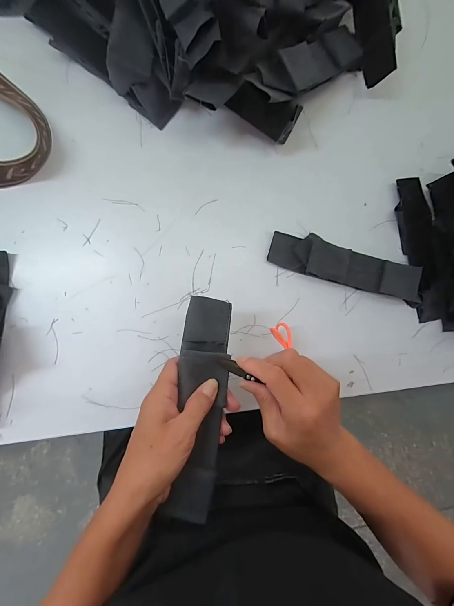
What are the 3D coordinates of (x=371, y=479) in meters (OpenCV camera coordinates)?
(0.130, 0.160, 0.255)

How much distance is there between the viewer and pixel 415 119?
1.438ft

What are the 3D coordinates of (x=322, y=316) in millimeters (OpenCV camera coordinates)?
(129, 18, 380)

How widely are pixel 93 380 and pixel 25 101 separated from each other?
13.30 inches

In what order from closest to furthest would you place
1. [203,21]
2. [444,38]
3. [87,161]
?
[203,21] → [87,161] → [444,38]

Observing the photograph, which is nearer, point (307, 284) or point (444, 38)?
point (307, 284)

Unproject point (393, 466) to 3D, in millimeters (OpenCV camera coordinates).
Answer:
(708, 694, 1198)

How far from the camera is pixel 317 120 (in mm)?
381

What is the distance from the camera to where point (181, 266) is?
1.171 ft

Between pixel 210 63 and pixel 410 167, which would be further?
pixel 410 167

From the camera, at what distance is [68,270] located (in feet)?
1.118

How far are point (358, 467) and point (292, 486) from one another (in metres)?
0.094

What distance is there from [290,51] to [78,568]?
52.2 centimetres

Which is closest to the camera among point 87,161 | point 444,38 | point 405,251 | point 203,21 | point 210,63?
point 203,21

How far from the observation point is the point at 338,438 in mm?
249

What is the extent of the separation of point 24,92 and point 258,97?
0.926ft

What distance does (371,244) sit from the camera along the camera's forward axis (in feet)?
1.280

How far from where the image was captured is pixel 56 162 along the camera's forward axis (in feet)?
1.144

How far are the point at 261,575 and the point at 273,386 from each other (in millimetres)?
149

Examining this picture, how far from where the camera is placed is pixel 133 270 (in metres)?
0.351

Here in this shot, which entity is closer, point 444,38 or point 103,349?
point 103,349

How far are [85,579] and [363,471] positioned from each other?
236 mm

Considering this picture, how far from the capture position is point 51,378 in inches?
13.17
